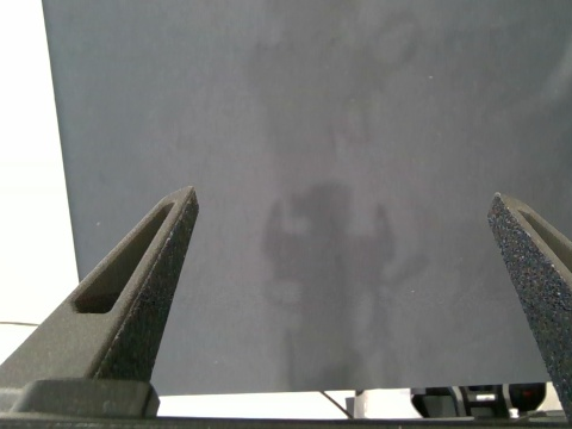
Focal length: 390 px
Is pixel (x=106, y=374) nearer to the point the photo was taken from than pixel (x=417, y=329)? Yes
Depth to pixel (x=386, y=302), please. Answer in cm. 40.4 cm
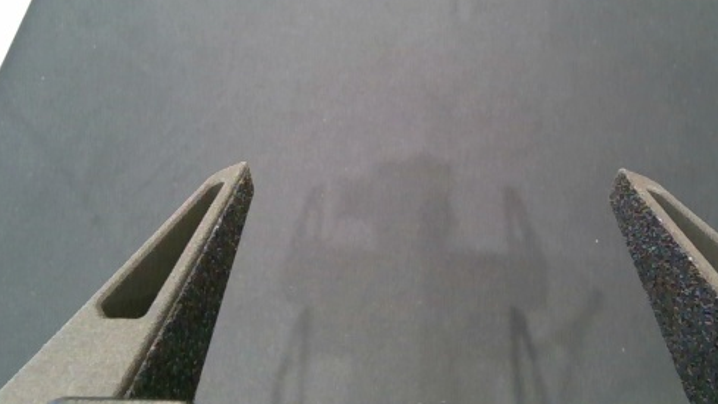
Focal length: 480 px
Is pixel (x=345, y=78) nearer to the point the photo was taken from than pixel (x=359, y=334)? No
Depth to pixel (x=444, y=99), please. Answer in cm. 28.4 cm
